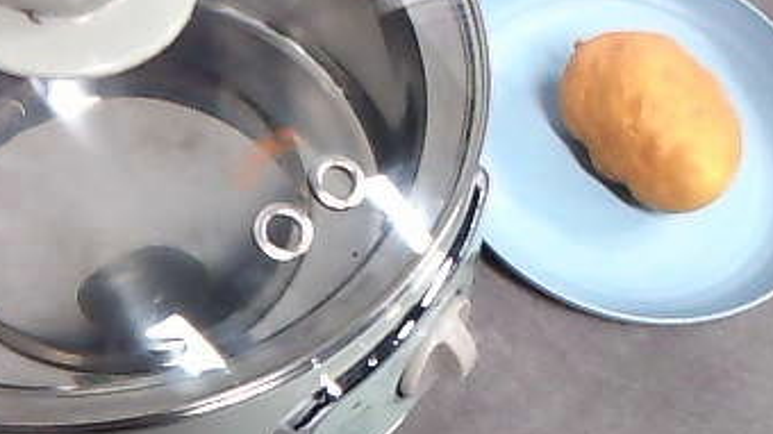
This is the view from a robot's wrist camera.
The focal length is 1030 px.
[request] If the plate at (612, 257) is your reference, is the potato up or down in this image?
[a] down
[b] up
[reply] [b]
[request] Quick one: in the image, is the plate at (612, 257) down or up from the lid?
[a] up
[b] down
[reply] [b]
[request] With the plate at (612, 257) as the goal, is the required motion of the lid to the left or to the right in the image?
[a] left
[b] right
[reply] [b]
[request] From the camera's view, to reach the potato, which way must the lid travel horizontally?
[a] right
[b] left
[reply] [a]
